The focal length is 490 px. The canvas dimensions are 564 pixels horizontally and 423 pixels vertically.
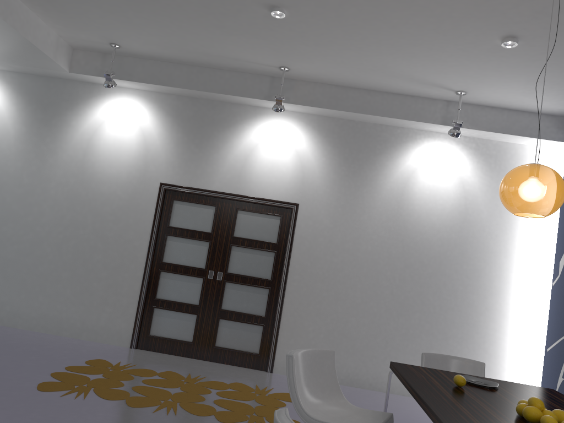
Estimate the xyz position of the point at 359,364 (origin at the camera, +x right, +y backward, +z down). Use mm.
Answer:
(919, -5800, 1821)

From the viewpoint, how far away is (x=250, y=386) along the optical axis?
5.09m

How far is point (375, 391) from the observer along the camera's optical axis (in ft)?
18.9

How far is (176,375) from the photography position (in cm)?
505

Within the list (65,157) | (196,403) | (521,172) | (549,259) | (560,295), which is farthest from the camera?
(65,157)

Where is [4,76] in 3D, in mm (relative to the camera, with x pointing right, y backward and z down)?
(-3618, -6359, -1753)

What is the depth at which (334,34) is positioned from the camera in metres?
4.55

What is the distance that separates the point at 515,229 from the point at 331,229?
220 cm

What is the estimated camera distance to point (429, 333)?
5.80 m

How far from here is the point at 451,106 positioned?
575cm

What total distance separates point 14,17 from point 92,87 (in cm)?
149

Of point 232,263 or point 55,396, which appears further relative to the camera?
point 232,263

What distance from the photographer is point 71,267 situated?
239 inches

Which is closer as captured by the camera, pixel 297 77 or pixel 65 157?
pixel 297 77

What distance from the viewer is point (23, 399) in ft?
12.3

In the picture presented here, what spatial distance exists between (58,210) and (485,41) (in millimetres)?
5177

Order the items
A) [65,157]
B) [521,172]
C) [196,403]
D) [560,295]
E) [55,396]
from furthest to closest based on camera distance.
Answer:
[65,157] → [560,295] → [196,403] → [55,396] → [521,172]

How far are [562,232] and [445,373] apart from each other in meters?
3.07

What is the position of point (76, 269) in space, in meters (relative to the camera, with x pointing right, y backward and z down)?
(-2.55, -6.07, 0.71)

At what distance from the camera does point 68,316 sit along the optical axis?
601cm

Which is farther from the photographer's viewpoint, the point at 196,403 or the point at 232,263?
the point at 232,263

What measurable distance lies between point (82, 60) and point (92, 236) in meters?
2.17

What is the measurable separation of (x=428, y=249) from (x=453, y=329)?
98 cm
